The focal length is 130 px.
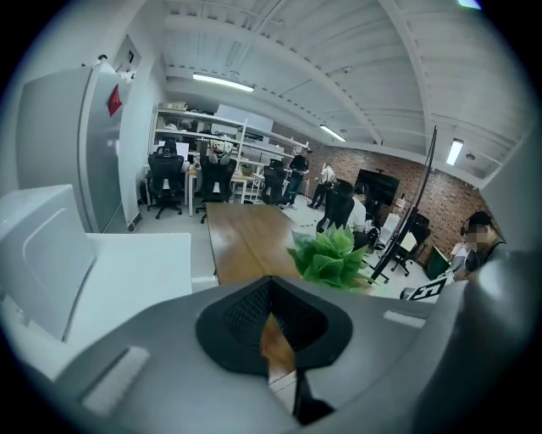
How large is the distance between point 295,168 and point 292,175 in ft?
0.65

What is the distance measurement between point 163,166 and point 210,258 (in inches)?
57.83

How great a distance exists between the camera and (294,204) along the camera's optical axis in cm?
401.5

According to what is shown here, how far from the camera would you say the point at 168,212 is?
1902 millimetres

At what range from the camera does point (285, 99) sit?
111.88 inches

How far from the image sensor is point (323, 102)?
8.140 ft

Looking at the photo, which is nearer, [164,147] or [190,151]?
[164,147]

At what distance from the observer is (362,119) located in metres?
2.45

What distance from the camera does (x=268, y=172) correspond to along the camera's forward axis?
2.30 meters

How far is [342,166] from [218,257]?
18.171 ft

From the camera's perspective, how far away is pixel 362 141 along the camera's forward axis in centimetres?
388.0

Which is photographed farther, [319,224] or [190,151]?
[190,151]

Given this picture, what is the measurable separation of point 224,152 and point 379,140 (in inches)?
190.39

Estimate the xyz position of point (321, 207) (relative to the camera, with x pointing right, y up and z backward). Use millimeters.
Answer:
(1827, 300, -4516)

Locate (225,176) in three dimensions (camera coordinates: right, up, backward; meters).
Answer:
(-0.681, 0.573, -1.789)

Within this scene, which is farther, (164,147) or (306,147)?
(306,147)

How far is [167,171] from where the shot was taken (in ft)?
4.97

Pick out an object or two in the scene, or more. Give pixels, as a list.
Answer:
- plant (329,258)
